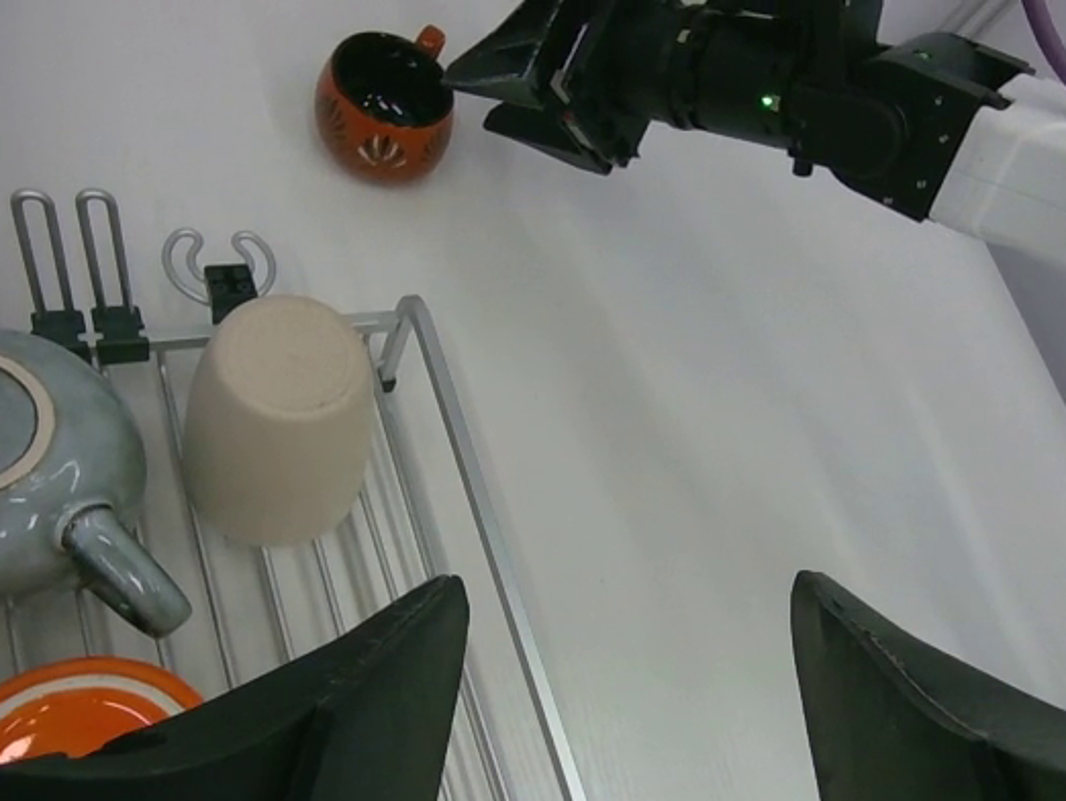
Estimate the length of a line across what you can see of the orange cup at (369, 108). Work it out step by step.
True size ≈ 8.2 cm
Edges: (315, 114), (451, 101)
Apparent size = sqrt((451 - 315)^2 + (114 - 101)^2) = 137 px
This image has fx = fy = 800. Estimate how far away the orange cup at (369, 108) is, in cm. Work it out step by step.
Distance = focal length * true size / apparent size = 800 * 8.2 / 137 = 47.9 cm
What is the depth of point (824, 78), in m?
0.354
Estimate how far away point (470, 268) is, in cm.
52.1
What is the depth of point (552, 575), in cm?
46.7
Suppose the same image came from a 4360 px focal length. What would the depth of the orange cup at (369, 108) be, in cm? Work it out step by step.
Distance = focal length * true size / apparent size = 4360 * 8.2 / 137 = 261.0 cm
